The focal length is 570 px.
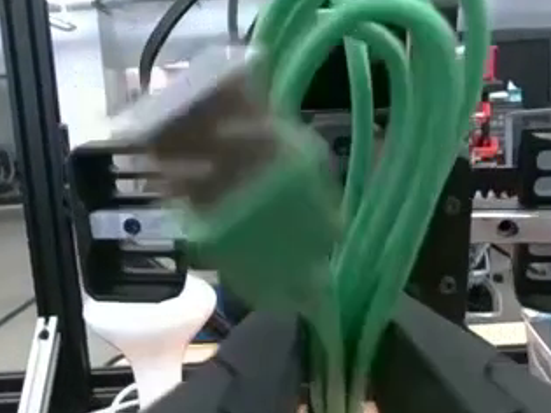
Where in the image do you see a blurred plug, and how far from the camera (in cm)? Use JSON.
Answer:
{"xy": [223, 128], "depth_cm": 7.2}

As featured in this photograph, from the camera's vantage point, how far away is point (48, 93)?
535 millimetres

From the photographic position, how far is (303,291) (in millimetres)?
83

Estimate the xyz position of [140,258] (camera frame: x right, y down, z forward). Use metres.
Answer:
(-0.048, 0.019, 0.204)

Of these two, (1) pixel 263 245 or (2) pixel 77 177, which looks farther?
(2) pixel 77 177

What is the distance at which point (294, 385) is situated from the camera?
0.077m

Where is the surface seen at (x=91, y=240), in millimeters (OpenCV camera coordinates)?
(-64, 12, 198)

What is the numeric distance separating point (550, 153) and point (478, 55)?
0.341 feet

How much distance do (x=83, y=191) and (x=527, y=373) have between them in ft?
0.534

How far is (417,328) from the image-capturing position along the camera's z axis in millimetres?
84

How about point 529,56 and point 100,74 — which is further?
point 100,74

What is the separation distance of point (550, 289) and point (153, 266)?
0.444 feet

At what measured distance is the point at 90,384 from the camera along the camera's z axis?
60.0 centimetres

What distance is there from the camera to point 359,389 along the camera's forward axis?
0.094 m

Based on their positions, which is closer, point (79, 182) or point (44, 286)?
point (79, 182)

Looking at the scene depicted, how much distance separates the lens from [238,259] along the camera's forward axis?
78 mm

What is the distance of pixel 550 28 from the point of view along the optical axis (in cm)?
427.3
